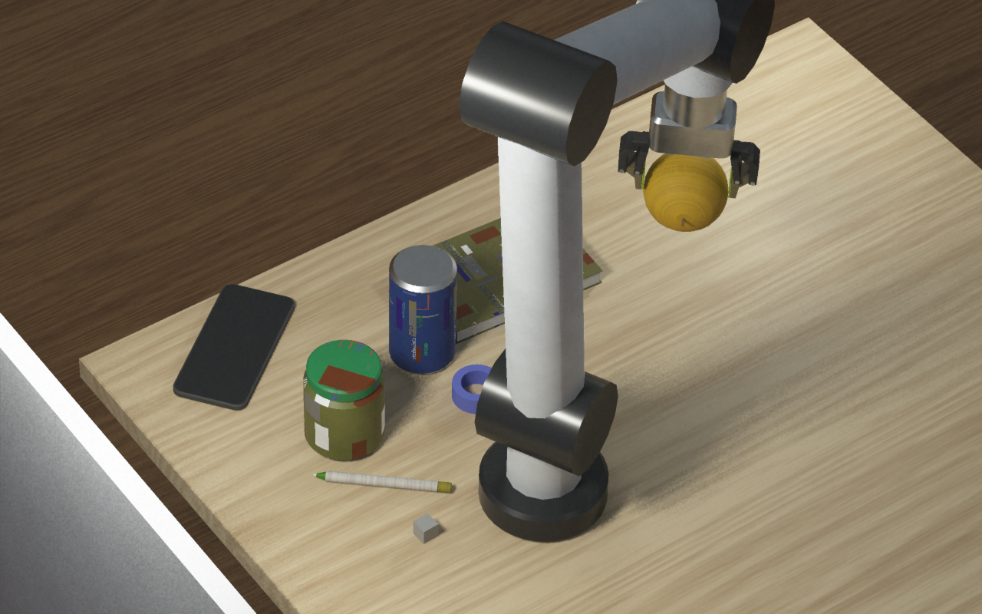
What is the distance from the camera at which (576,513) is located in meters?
3.63

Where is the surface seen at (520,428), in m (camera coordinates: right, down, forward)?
(0.027, 0.113, 3.567)

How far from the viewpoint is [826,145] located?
159.21 inches

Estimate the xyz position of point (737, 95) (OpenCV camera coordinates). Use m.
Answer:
(0.263, -0.225, 4.096)

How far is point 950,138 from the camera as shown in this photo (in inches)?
200.69

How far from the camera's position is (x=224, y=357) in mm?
3798

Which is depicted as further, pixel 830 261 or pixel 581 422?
pixel 830 261

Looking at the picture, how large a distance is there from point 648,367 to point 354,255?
33.2cm

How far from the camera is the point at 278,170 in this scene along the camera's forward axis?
5.03 metres

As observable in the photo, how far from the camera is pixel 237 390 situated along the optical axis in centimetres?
376.7

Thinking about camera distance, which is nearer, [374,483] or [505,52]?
[505,52]

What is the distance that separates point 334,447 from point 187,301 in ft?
3.91

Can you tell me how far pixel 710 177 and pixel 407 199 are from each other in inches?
51.67

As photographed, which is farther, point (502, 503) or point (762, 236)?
point (762, 236)

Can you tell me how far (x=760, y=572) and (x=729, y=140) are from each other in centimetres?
41.2

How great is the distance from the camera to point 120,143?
5.06 meters

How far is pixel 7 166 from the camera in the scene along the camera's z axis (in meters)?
5.02
